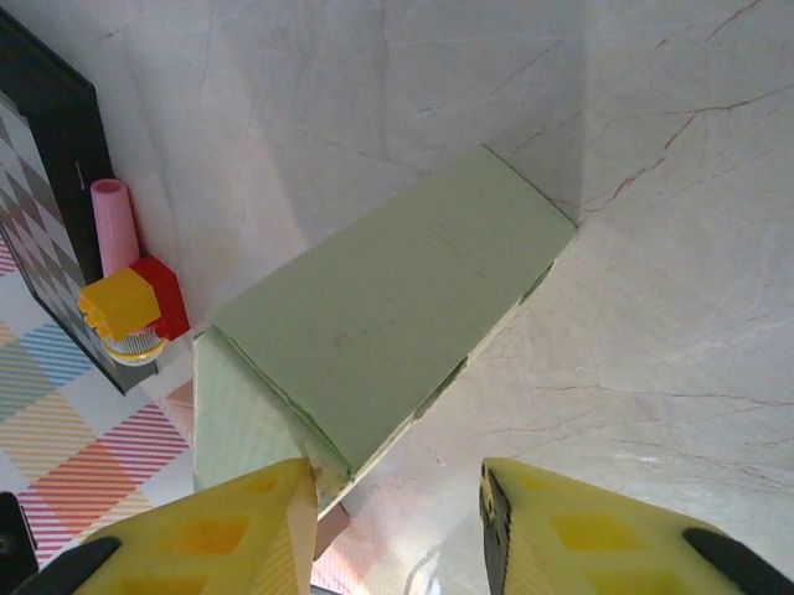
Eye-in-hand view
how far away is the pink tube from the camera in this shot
35.5 cm

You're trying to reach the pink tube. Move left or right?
left

